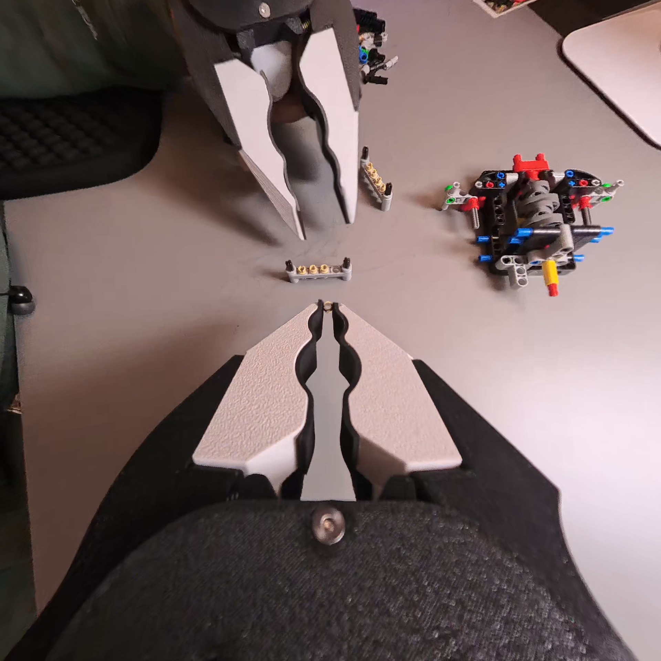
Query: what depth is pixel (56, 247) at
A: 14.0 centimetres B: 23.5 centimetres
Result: B
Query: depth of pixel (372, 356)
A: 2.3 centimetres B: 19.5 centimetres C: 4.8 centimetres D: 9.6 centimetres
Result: D
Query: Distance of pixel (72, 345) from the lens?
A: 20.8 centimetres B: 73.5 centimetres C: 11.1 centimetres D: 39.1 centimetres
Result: A
